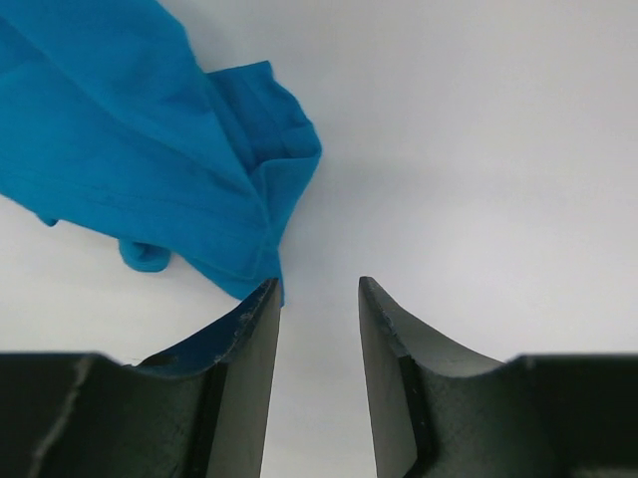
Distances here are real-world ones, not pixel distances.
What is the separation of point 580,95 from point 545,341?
11.7 cm

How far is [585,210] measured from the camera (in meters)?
0.164

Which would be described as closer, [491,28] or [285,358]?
[491,28]

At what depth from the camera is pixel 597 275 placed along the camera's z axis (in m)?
0.175

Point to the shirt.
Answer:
[150, 149]

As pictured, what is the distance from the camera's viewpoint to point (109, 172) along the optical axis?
0.157m

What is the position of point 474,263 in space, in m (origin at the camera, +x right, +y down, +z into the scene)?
(0.072, 0.010, 0.186)

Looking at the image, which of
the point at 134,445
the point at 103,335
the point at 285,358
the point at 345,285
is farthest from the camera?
the point at 103,335

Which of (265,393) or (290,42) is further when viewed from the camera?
(290,42)

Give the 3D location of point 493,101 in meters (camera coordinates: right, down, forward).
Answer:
(0.068, -0.056, 0.154)

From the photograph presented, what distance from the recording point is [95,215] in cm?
16.3

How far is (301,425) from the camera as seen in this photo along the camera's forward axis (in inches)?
10.42

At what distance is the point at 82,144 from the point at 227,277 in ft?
0.270

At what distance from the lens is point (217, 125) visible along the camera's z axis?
14.3cm

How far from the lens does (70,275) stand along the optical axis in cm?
24.8

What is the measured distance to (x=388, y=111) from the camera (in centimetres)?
16.4

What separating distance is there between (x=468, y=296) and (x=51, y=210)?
0.644ft

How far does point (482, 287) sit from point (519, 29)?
0.366 ft
